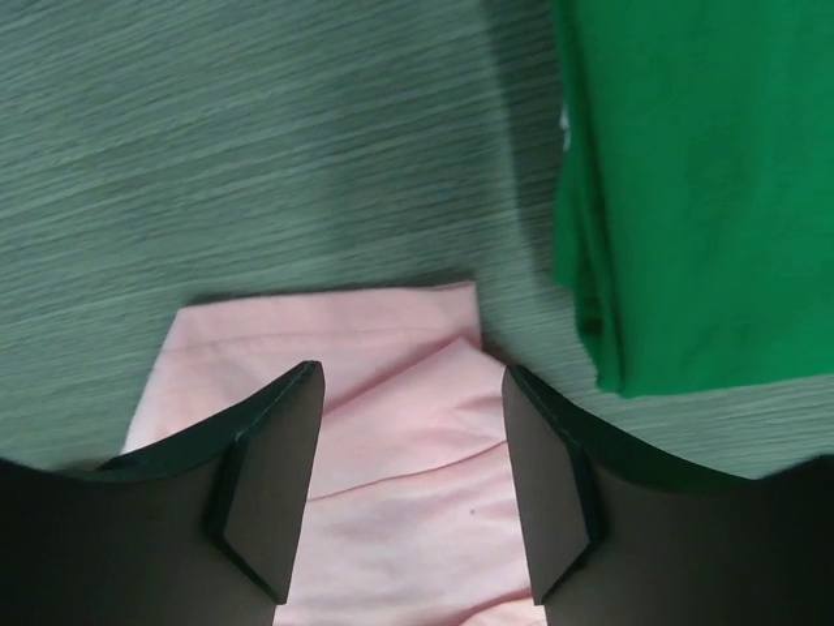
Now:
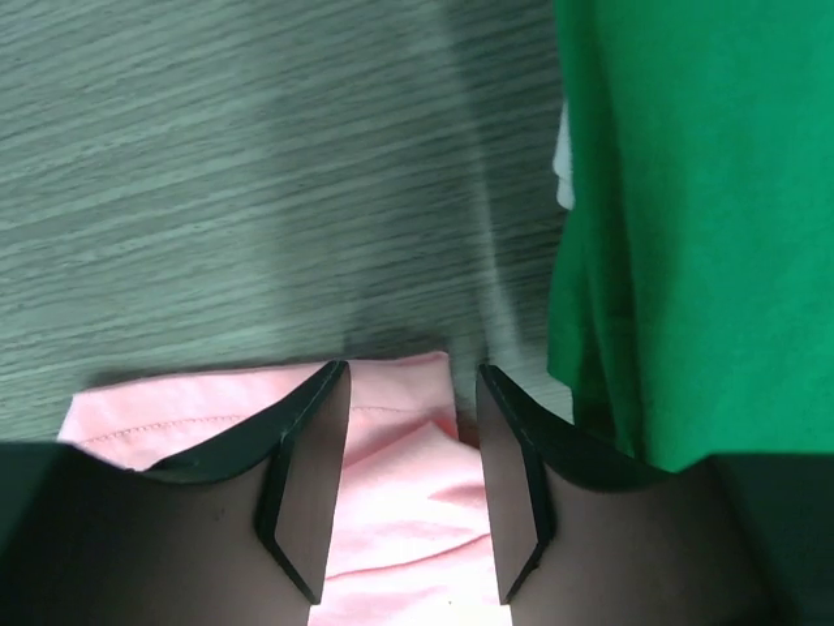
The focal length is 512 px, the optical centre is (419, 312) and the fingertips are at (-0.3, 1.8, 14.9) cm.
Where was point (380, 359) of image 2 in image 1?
[419, 287]
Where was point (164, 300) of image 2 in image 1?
[254, 232]
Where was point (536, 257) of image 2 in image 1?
[548, 199]
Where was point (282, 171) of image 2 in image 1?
[352, 128]
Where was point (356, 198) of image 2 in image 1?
[407, 150]
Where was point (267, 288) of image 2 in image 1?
[336, 223]
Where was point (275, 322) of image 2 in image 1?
[340, 252]
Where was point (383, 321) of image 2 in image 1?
[426, 252]
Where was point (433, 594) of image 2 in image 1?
[458, 498]
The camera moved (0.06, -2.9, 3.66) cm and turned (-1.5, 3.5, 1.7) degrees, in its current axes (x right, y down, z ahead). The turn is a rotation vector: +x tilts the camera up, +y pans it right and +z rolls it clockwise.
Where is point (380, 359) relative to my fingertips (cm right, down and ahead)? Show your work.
Same point in image 1: (419, 287)
Lens distortion: small
Without the rotation = (419, 287) rotated by (1.5, -3.5, -1.7) degrees = (387, 274)
Disparity in y = 274 - 359 = -85 px
Pixels from centre = 274 - 312 = -38 px
Depth = (focal length × move down - pixels from centre × move ahead) / disparity = (512 × (-2.9) - (-38) × 3.66) / (-85) = (-1484.8 - (-139.08)) / (-85) = -1345.72 / (-85) = 15.8 cm
Right of the camera = (x - centre x) × depth / focal length = (380 - 419) × 15.8 / 512 = -1.2 cm
Down from the camera = (y - centre y) × depth / focal length = (359 - 312) × 15.8 / 512 = 1.5 cm
Offset = (right, down, depth) - fingertips = (-1.2, 1.5, 15.8) - (-0.3, 1.8, 14.9) = (-0.9, -0.3, 0.9) cm
Between the fingers? maybe
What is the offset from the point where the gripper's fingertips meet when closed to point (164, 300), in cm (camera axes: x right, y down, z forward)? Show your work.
Same point in image 1: (254, 232)
Lens distortion: small
Without the rotation = (254, 232) rotated by (1.5, -3.5, -1.7) degrees = (215, 222)
Disparity in y = 222 - 300 = -78 px
Pixels from centre = 222 - 312 = -90 px
Depth = (focal length × move down - pixels from centre × move ahead) / disparity = (512 × (-2.9) - (-90) × 3.66) / (-78) = (-1484.8 - (-329.4)) / (-78) = -1155.4 / (-78) = 14.8 cm
Right of the camera = (x - centre x) × depth / focal length = (164 - 419) × 14.8 / 512 = -7.4 cm
Down from the camera = (y - centre y) × depth / focal length = (300 - 312) × 14.8 / 512 = -0.3 cm
Offset = (right, down, depth) - fingertips = (-7.4, -0.3, 14.8) - (-0.3, 1.8, 14.9) = (-7.1, -2.1, -0.1) cm
Between the fingers? no
